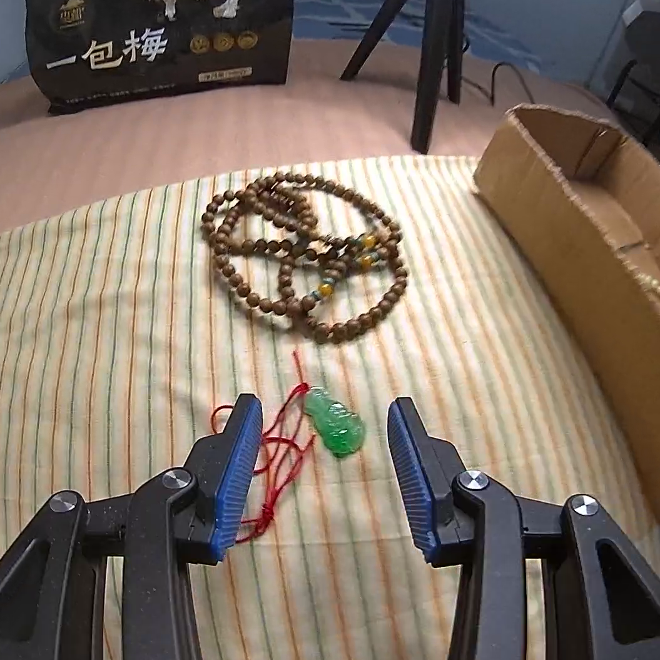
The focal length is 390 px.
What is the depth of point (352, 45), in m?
0.387
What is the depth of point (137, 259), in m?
0.181
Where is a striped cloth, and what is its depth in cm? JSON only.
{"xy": [9, 352], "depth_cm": 14.4}
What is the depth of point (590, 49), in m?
1.291
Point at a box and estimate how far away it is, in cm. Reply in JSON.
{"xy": [628, 314], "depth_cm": 13.6}
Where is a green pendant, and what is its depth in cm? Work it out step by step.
Position in the image: (335, 422)
Edge pixels: (316, 387), (354, 453)
Apparent size = √((354 - 316)² + (453 - 387)²) = 76 px
Real size ≈ 3.1 cm
Depth = focal length × real size / apparent size = 390 × 3.1 / 76 = 15.9 cm
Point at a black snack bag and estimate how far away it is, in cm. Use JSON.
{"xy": [162, 20], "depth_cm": 23.0}
